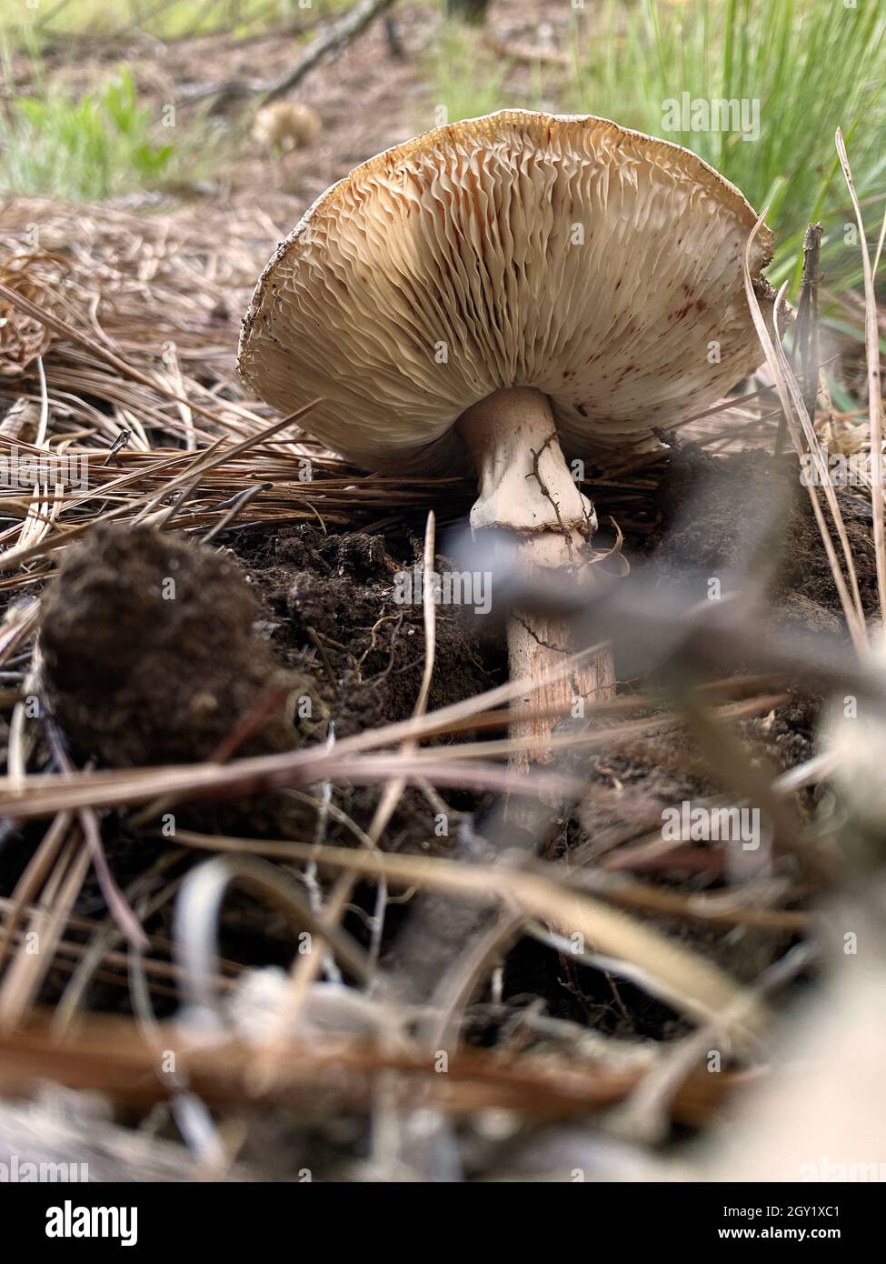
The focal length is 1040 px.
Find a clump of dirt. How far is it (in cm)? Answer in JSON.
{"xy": [157, 650], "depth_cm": 12.4}
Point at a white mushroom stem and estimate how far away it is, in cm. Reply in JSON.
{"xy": [542, 543], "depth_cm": 18.3}
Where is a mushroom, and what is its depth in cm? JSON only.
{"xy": [512, 327], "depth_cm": 17.5}
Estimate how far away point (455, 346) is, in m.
0.179
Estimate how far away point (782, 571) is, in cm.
17.5
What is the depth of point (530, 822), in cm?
15.1
